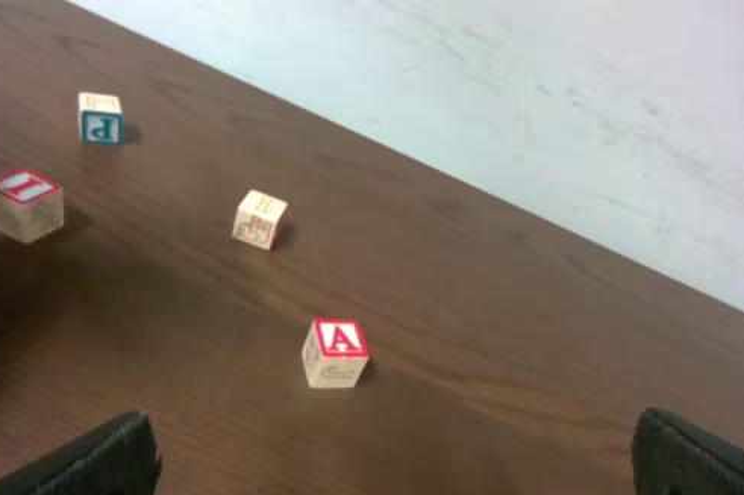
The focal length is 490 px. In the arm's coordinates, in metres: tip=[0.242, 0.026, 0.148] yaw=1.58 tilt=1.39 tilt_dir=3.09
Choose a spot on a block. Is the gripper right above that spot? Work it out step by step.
Block: pixel (21, 196)
Going straight down, the gripper lands: below the image
Gap right in the image ≈ -0.188 m
Gap up in the image ≈ 0.199 m
Image right, in the arm's axes = (cos(yaw), sin(yaw)) = (cos(1.58), sin(1.58)) = (-0.009, 1.000)
Image up, in the arm's axes = (-sin(yaw), cos(yaw)) = (-1.000, -0.009)
Move = gap right × image right + gap up × image up = -0.188 × (-0.009, 1.000) + 0.199 × (-1.000, -0.009) = (-0.197, -0.190) m
Target = tip + move = (0.242, 0.026) + (-0.197, -0.190) = (0.045, -0.164) m
Length of the move = √((-0.197)² + (-0.190)²) = 0.274 m
Lined up (within 0.02 m)? 0.274 ≥ 0.02, so no
